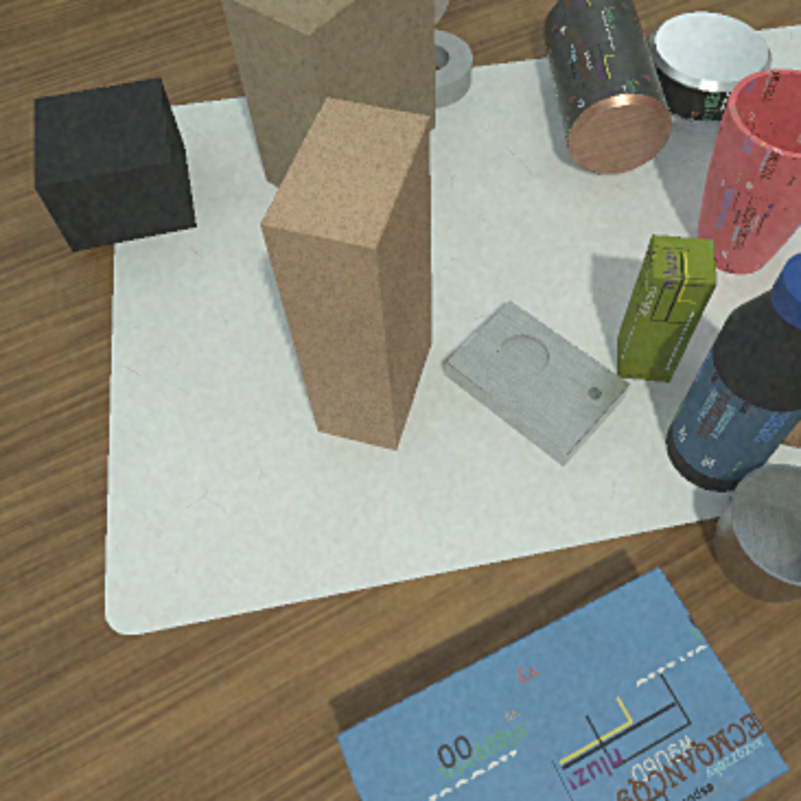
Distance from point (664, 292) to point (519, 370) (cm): 9.4 centimeters
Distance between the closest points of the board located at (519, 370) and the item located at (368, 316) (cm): 1.2 centimeters
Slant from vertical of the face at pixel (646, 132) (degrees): 0°
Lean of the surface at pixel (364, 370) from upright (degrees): 0°
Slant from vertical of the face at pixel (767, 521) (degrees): 90°
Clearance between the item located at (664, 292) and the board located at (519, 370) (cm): 0.7 centimeters
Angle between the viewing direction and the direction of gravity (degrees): 29°
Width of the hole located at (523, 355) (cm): 2.8 centimeters
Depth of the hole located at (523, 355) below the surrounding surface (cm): 0.4 centimeters
